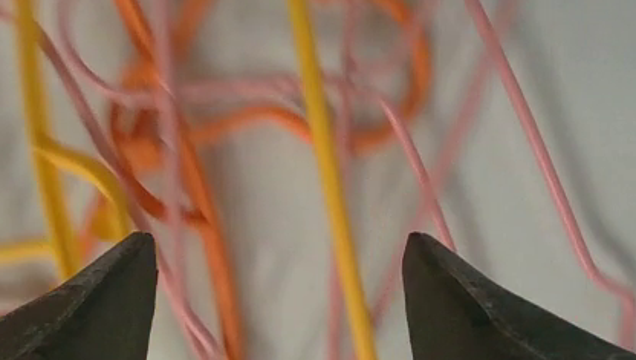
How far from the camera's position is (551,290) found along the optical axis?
0.24 meters

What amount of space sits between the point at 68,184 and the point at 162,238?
0.04m

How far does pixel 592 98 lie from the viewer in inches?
9.13

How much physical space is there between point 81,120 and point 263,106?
67 mm

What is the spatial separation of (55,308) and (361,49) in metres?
0.16

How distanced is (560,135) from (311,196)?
9.0 centimetres

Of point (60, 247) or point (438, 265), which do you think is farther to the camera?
point (60, 247)

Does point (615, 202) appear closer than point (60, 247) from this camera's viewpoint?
No

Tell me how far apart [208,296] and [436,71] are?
11.6cm

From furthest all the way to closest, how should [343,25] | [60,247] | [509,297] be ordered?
[343,25] > [60,247] > [509,297]

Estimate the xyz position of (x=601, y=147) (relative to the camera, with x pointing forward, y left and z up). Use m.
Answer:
(0.234, -0.098, 0.011)

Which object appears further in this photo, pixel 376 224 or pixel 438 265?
pixel 376 224

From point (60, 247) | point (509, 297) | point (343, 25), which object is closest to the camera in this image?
point (509, 297)

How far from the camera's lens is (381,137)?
0.769 feet

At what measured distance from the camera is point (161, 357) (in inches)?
9.69

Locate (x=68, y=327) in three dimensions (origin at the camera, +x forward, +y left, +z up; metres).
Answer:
(0.089, 0.034, -0.020)

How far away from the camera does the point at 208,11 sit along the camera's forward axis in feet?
0.76

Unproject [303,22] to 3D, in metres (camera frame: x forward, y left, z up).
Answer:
(0.223, 0.005, 0.053)

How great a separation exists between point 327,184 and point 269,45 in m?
0.05

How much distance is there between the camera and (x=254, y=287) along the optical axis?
242mm

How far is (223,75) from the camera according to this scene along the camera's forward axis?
0.768 ft

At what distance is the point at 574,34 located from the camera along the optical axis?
0.23 meters

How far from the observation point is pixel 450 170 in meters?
0.24
